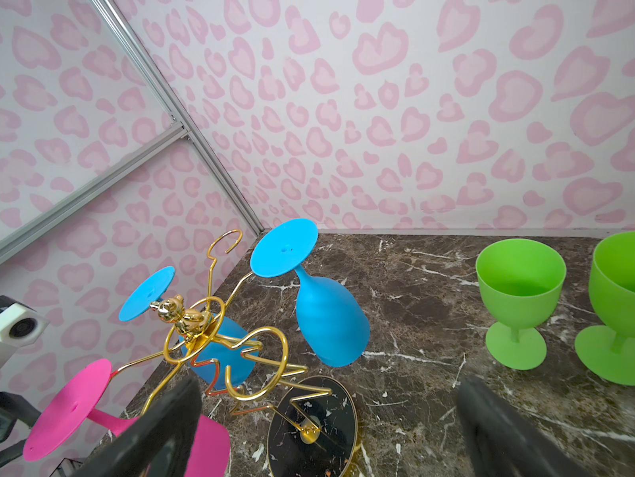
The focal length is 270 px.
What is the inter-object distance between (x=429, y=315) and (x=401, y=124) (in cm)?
34.8

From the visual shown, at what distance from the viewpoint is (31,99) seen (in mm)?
579

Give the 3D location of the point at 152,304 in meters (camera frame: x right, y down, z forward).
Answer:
(-0.145, 0.055, 0.241)

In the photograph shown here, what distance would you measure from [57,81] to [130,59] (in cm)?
17.2

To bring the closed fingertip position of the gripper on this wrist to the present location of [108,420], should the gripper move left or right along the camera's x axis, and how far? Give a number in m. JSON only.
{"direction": "left", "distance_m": 0.199}

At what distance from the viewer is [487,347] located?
0.40 metres

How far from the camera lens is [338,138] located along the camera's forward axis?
0.61 meters

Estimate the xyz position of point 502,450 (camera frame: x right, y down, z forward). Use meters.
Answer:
(0.049, 0.053, 0.068)

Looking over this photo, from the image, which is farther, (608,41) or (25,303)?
(25,303)

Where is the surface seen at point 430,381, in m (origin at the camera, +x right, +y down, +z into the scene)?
(0.177, 0.207, 0.406)

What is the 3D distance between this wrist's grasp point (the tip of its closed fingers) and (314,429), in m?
0.39

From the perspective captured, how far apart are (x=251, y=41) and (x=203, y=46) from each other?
14.3cm

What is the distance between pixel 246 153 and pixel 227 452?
26.57 inches

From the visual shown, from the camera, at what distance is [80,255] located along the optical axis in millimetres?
646

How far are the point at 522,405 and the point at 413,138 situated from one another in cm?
44.4

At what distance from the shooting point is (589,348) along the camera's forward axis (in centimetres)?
34.4

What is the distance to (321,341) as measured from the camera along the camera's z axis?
1.013ft

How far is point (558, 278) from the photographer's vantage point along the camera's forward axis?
279 mm

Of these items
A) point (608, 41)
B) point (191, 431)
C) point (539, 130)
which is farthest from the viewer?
point (539, 130)

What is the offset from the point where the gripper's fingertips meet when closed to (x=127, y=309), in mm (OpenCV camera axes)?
(-225, 27, 226)

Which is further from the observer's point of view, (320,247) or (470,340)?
(320,247)

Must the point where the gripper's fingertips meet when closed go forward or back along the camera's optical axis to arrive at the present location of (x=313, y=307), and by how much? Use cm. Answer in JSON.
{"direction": "forward", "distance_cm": 20.3}

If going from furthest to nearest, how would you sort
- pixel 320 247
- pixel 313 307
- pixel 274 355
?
pixel 320 247, pixel 274 355, pixel 313 307

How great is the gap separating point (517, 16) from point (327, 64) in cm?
30.4

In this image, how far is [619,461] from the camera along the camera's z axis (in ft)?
0.89

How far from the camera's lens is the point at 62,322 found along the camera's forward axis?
2.051ft

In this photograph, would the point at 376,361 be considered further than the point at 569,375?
Yes
